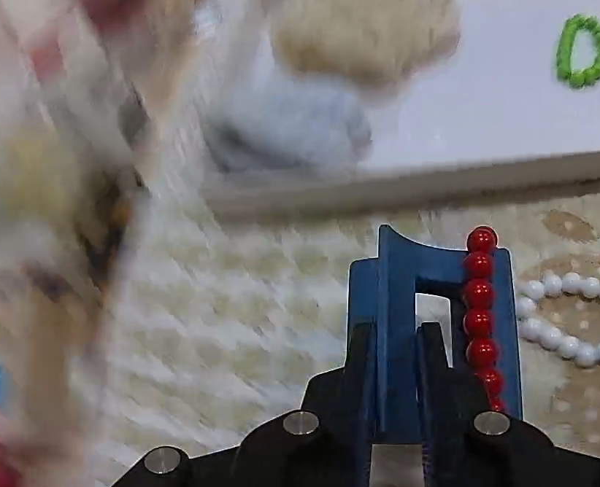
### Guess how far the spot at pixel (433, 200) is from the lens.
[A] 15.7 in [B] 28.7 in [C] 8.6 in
C

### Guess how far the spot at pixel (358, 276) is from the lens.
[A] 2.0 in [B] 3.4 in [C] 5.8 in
C

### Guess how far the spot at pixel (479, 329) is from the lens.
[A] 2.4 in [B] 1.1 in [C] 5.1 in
C

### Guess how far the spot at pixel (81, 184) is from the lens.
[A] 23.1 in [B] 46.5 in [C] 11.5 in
C

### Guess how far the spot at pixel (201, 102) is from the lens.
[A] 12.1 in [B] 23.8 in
A

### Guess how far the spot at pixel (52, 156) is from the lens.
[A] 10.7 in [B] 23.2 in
A

